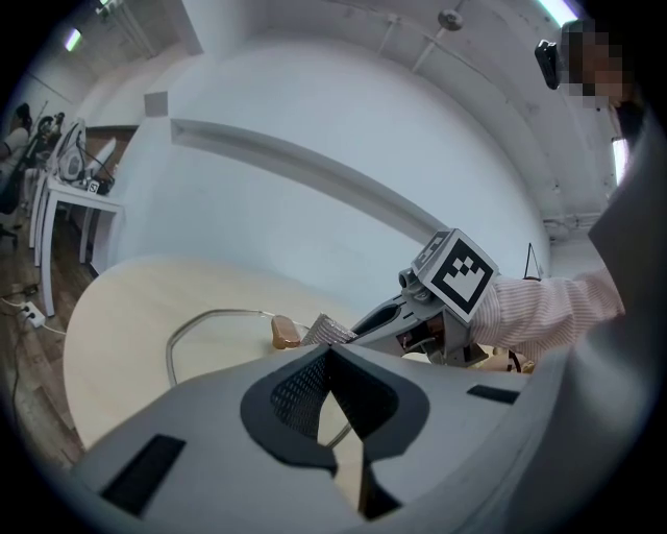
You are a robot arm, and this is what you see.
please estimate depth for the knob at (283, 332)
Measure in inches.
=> 8.4 in.
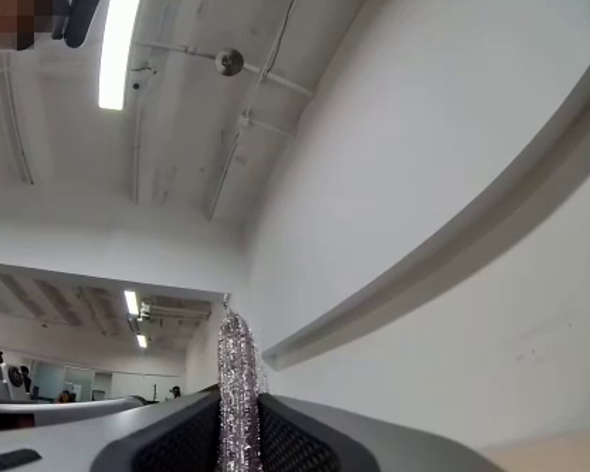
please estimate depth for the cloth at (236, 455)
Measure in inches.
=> 2.4 in.
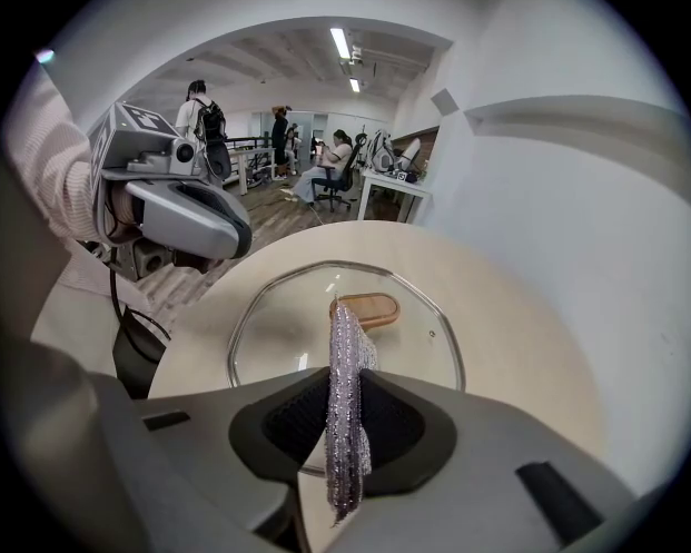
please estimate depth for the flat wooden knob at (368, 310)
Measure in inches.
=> 6.3 in.
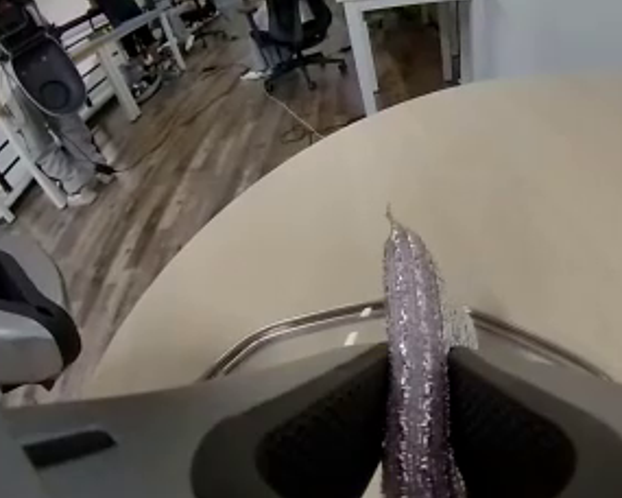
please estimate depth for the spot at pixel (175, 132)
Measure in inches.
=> 98.1 in.
